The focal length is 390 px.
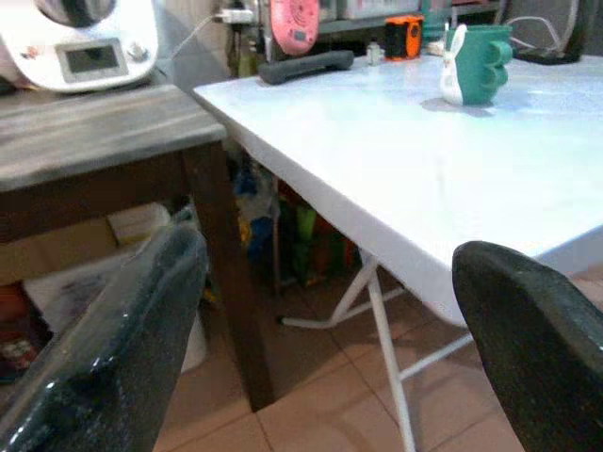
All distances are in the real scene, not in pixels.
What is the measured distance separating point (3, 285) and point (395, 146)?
3.351ft

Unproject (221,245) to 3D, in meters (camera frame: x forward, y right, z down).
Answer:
(0.641, -0.138, 0.030)

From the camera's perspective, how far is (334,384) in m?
0.951

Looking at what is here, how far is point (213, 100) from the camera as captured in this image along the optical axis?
2.208 ft

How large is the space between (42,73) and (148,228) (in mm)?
441

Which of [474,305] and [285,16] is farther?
[285,16]

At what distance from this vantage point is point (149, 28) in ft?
2.659

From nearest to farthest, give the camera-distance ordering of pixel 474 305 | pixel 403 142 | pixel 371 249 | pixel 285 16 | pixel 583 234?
pixel 474 305 → pixel 583 234 → pixel 371 249 → pixel 403 142 → pixel 285 16

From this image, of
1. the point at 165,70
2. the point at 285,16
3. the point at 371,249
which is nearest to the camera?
the point at 371,249

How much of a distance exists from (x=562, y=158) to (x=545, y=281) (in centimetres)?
35.0

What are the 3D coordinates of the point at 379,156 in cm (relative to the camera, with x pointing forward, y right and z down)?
(39.1, 7.6, -7.2)

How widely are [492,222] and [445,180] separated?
0.245ft

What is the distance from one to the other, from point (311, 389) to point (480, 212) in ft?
2.594

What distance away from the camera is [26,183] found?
44.9 centimetres

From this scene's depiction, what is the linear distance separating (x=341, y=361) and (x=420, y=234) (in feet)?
2.685

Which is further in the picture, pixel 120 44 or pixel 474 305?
pixel 120 44

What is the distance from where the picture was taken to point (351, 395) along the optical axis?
3.033ft

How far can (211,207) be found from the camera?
0.597m

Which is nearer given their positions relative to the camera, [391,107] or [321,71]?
[391,107]

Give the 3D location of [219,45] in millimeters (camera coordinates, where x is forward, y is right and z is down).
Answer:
(1124, -252, -536)

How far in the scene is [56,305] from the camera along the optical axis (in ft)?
2.994

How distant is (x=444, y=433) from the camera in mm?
834

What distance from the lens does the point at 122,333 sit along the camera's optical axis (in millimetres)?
60
